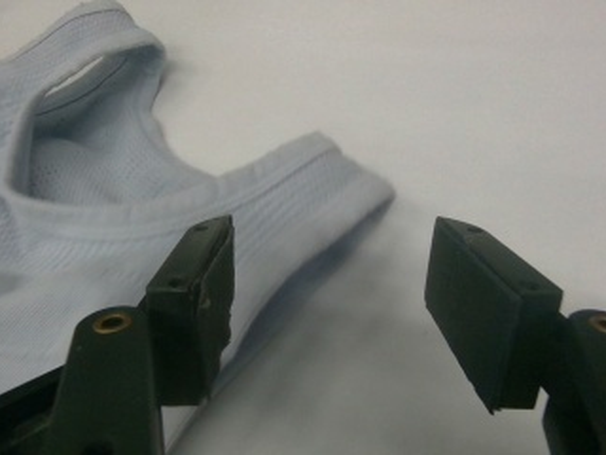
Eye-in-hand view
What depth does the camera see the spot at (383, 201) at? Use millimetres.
roughly 195 mm
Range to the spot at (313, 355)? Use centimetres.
roughly 16.2 cm
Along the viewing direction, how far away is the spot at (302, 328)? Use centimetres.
roughly 16.8 cm
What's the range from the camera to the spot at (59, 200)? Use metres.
roughly 0.211 m
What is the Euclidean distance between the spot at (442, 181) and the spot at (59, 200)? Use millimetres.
roughly 195 mm
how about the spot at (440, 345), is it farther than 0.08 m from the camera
yes
